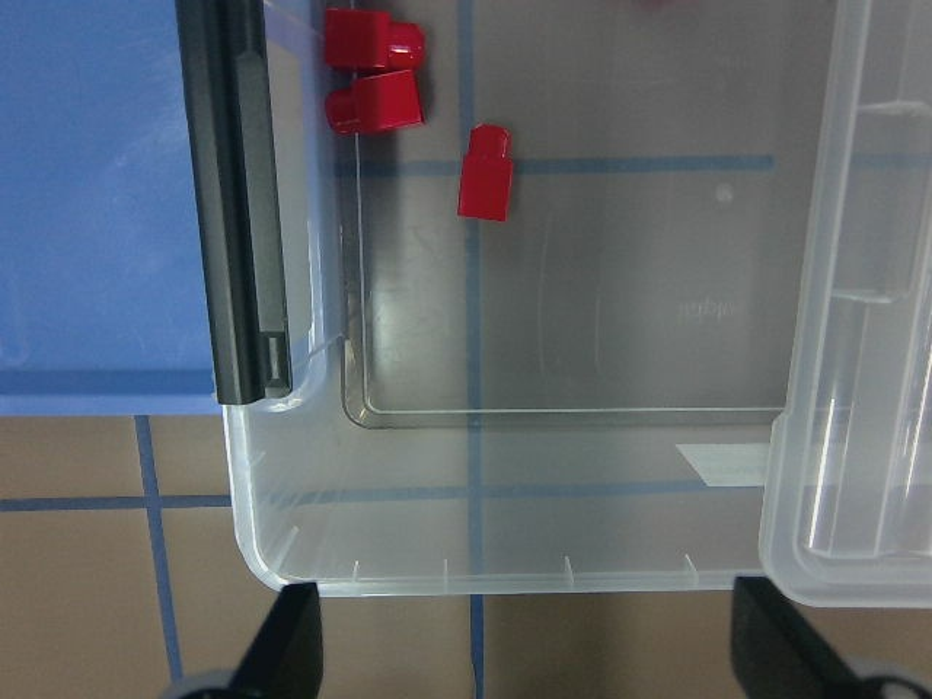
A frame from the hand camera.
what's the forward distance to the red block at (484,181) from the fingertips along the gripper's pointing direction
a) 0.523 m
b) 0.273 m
b)

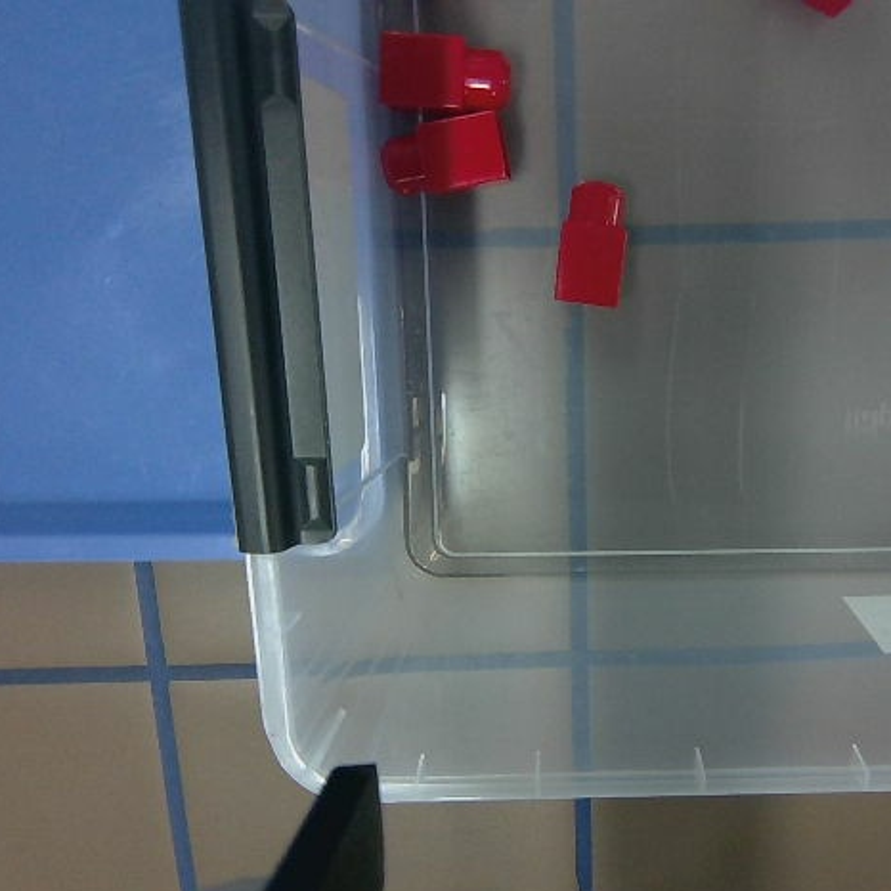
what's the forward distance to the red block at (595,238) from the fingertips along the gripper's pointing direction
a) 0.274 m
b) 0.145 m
a)

